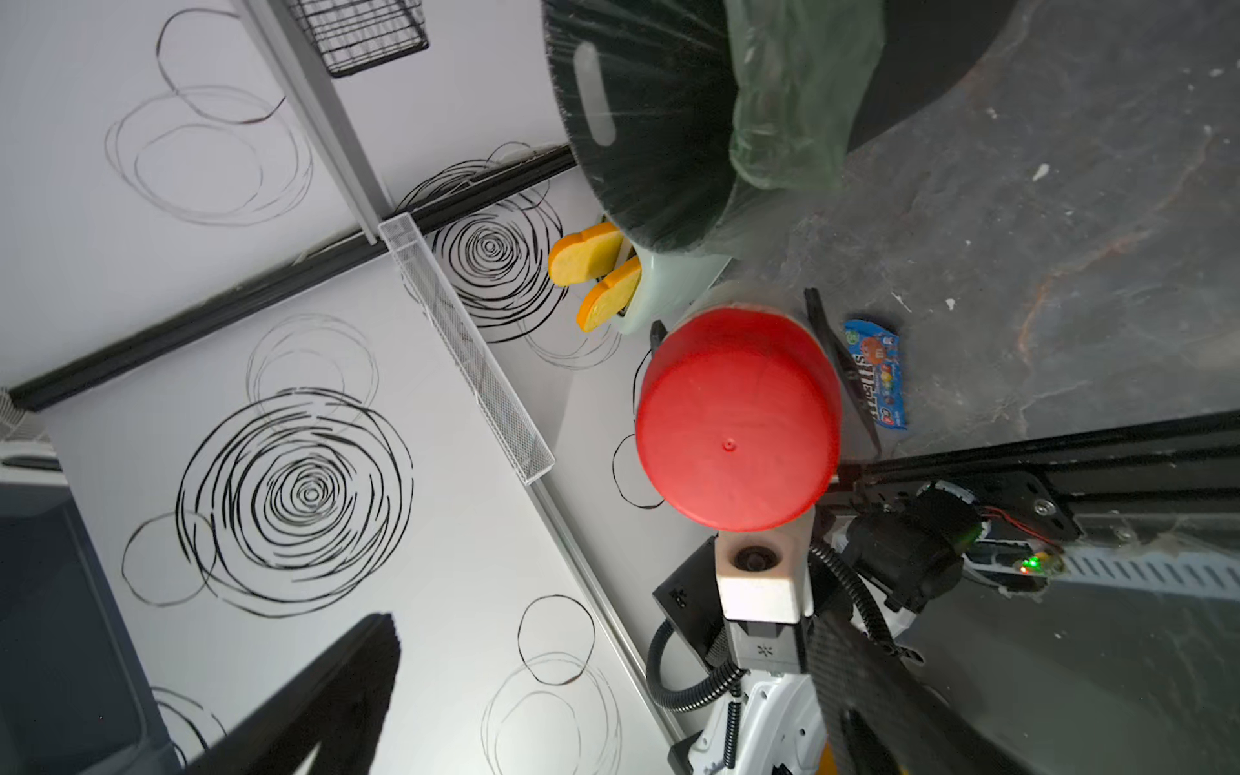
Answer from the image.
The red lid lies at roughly 12.9 centimeters from the camera.
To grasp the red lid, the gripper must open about 5.9 centimeters.
